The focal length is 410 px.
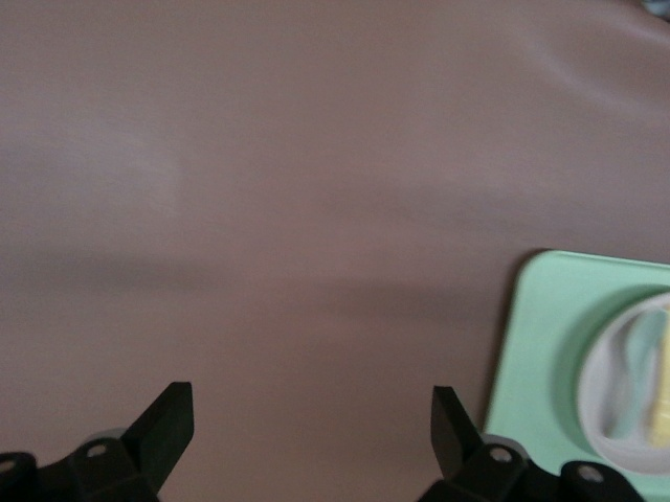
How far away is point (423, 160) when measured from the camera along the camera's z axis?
364mm

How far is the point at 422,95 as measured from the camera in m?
0.355

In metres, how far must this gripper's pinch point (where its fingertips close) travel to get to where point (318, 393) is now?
0.236

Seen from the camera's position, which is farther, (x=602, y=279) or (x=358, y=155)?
(x=602, y=279)

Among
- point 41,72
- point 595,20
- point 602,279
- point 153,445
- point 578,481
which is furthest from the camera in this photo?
point 602,279

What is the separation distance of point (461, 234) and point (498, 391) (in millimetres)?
164

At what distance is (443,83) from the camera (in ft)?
1.163

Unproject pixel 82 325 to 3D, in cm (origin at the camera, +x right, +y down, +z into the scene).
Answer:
(-22.7, 6.2, 35.7)

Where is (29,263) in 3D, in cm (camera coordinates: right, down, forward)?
(-26.4, 0.6, 34.4)

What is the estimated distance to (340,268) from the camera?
1.222ft

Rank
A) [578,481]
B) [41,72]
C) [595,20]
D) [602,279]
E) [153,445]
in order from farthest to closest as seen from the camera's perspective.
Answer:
[602,279], [595,20], [41,72], [153,445], [578,481]

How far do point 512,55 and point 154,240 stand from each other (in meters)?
0.354

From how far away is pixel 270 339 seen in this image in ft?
1.235

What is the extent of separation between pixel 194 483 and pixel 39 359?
0.604ft

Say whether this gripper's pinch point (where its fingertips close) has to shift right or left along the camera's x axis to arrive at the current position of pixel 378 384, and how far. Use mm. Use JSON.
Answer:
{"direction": "right", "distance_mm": 49}

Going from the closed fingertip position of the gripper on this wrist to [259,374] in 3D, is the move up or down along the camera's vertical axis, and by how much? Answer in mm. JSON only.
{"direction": "down", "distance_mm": 50}

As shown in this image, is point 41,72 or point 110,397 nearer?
point 41,72

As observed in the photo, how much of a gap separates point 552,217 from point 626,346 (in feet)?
0.490

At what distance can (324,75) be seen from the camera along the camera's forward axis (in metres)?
0.344

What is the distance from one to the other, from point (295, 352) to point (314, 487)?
0.477 feet

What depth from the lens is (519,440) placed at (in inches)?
16.27

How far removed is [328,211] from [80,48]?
238 millimetres

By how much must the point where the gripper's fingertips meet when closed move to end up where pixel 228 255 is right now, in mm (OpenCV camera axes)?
(-87, -62, 196)

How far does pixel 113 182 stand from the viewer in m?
0.341

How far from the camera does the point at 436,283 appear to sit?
38.4cm

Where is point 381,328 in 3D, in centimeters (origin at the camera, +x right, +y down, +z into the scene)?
(4.1, 7.0, 38.6)

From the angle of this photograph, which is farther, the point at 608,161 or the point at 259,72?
the point at 608,161
